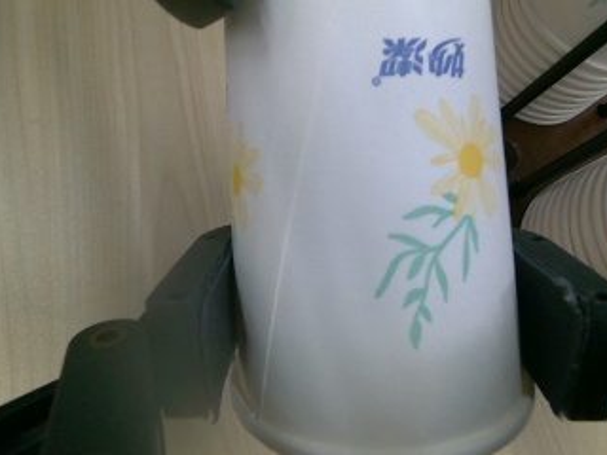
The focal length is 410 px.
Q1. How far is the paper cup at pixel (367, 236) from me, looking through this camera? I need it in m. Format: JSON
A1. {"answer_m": 0.054}

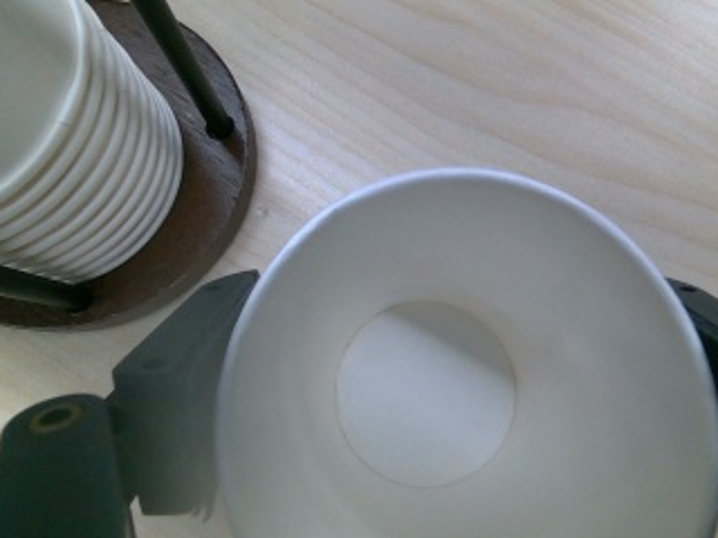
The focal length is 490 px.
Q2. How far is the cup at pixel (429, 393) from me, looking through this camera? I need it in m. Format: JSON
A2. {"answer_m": 0.129}

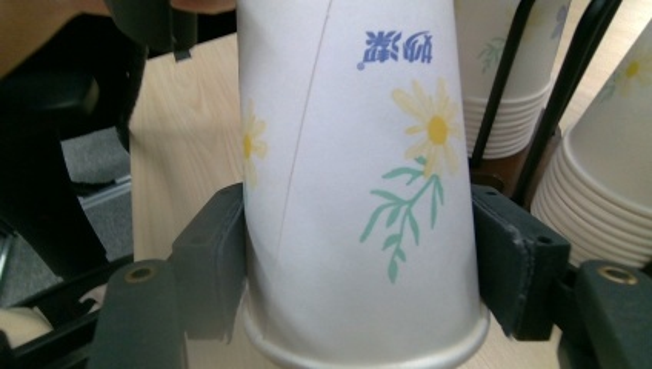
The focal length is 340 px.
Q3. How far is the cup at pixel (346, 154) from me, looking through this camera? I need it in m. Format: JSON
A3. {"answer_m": 0.056}

